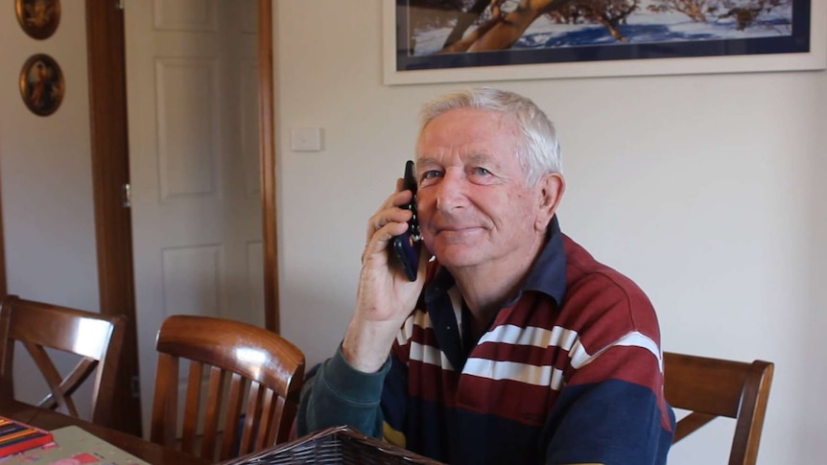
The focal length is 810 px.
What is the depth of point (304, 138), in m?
2.69
